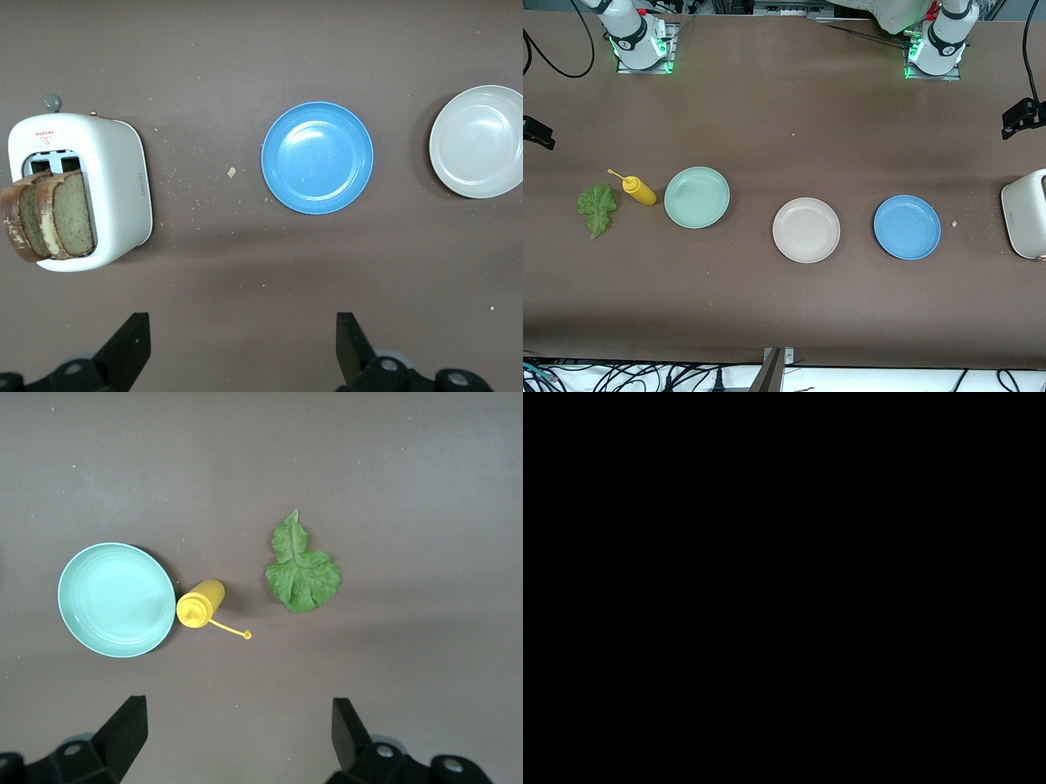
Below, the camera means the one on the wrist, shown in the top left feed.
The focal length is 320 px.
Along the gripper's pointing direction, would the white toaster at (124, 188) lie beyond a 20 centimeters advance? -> Yes
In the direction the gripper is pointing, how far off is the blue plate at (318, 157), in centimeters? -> Approximately 42.3 centimeters.
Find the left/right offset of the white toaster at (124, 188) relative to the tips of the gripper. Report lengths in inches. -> That's 8.0 inches to the left.
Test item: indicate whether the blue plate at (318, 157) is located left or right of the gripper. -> Right, judging by the image.
